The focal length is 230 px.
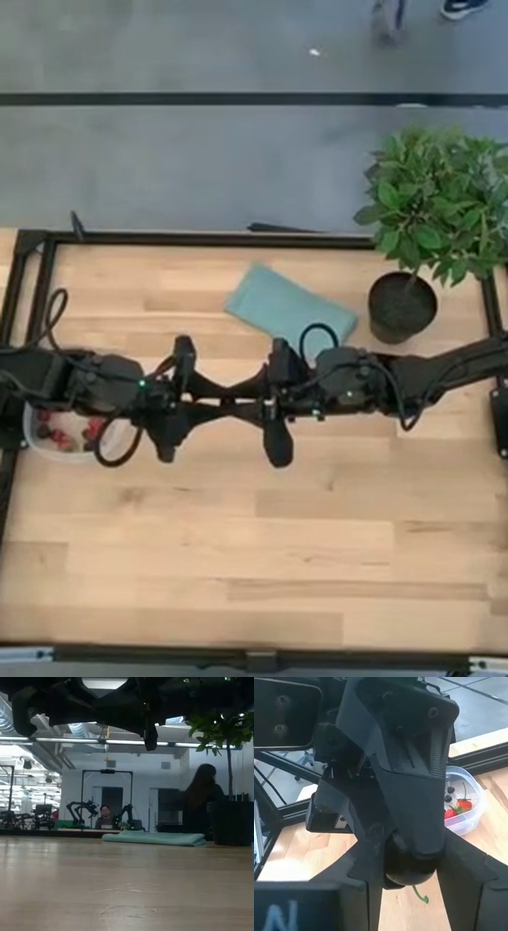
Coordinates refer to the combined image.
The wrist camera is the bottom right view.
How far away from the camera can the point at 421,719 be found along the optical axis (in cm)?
10.7

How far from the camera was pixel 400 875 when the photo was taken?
96 millimetres

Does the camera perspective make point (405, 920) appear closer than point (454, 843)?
No

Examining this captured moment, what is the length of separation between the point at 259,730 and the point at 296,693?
3.0 centimetres

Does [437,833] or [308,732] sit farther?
[308,732]

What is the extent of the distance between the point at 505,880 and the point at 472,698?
4122 mm

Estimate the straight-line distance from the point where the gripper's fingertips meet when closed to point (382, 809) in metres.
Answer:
0.026

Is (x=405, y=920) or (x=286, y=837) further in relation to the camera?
(x=286, y=837)

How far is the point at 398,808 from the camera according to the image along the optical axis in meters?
0.093

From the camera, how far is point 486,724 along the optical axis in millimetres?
2604

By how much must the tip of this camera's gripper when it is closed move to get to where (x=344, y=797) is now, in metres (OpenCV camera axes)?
(-0.037, -0.022, 0.028)

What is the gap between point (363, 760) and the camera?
0.152m

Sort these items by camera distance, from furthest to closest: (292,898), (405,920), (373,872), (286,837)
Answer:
1. (286,837)
2. (405,920)
3. (373,872)
4. (292,898)

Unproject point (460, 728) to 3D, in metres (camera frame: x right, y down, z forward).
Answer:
(0.973, -0.928, 2.743)

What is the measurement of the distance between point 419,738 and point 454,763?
0.472 meters

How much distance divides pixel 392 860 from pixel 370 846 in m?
0.019

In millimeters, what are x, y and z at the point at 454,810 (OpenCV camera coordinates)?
(126, 11, 383)

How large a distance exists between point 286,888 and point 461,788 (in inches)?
18.05

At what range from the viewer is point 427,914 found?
0.285m

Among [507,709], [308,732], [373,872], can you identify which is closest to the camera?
[373,872]

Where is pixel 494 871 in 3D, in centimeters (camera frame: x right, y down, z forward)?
(3.3, 1.9, 6.4)

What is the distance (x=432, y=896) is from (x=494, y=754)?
38.5 centimetres

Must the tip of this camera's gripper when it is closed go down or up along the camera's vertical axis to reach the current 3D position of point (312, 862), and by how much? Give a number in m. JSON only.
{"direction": "down", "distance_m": 0.092}

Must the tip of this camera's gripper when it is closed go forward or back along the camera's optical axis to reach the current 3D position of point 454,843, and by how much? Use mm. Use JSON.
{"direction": "back", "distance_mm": 23}

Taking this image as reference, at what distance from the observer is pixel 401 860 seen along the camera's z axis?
9.5 cm

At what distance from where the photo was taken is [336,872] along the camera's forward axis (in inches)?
2.56

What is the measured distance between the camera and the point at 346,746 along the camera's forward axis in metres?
0.153
